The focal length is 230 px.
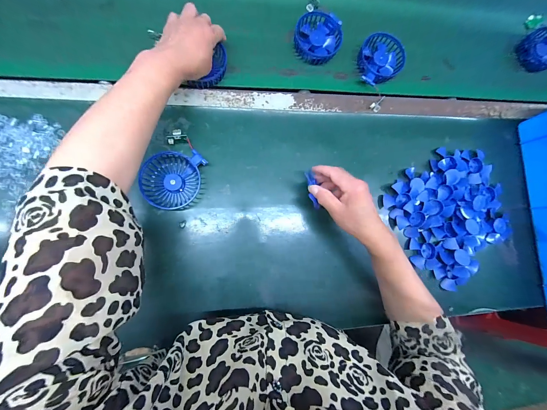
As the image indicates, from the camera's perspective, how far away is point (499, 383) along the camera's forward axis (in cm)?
118.3

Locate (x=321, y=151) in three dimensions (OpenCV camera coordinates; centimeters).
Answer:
(8.8, -10.0, 42.9)

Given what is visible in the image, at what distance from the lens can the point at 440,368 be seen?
290 millimetres

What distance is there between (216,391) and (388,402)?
0.168 meters

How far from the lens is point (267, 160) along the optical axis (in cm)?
41.2

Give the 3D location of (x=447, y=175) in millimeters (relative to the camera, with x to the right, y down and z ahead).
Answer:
(332, -58, 441)

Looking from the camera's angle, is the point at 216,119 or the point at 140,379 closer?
the point at 140,379

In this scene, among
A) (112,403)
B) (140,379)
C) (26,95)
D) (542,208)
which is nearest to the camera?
(112,403)

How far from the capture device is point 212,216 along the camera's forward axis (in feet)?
1.286

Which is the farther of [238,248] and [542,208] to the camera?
[542,208]

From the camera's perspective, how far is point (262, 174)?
0.409m

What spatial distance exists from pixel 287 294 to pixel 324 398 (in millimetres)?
178

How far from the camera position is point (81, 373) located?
0.532ft

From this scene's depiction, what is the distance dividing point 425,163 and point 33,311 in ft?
1.889

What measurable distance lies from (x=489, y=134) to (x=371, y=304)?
0.443m

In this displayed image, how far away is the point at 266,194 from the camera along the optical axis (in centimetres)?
40.7

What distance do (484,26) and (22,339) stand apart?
36.82 inches

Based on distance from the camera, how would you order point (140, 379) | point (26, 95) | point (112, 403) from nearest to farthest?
point (112, 403), point (140, 379), point (26, 95)

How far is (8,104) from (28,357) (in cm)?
40.1

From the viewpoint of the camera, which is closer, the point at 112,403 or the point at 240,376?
the point at 112,403

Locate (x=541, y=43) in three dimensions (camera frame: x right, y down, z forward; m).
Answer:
(0.580, -0.352, 0.501)

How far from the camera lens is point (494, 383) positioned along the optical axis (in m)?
1.197

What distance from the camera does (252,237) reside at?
1.312 feet
